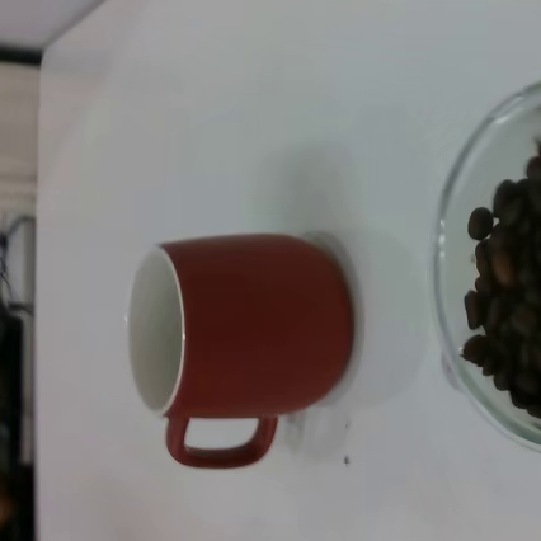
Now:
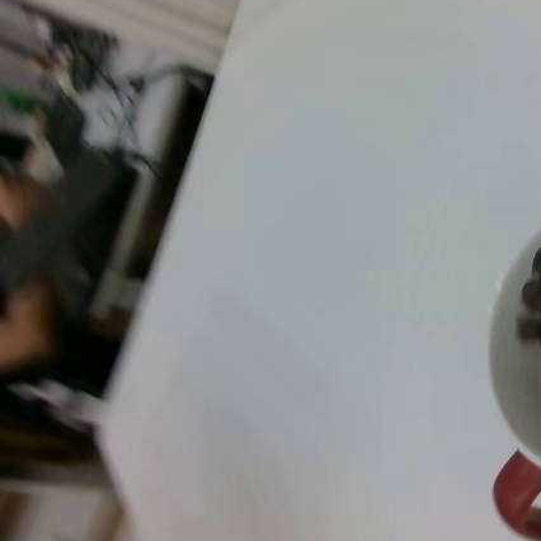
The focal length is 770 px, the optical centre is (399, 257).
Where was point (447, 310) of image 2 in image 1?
hidden
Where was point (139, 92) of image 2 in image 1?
[4, 247]
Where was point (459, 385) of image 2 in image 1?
hidden
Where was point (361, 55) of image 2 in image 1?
[112, 173]
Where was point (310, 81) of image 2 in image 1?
[90, 204]
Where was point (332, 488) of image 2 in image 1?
[167, 504]
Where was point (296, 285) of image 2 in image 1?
[117, 364]
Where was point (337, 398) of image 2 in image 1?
[156, 437]
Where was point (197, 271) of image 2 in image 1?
[59, 383]
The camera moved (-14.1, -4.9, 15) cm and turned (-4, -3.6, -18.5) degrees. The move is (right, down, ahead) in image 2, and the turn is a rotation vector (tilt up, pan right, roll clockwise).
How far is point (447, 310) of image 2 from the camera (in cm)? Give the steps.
Match in image 1: hidden, so can't triangulate
Depth ≈ 40.8 cm
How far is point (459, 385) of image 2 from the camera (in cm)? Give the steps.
Match in image 1: hidden, so can't triangulate
Depth ≈ 38.7 cm
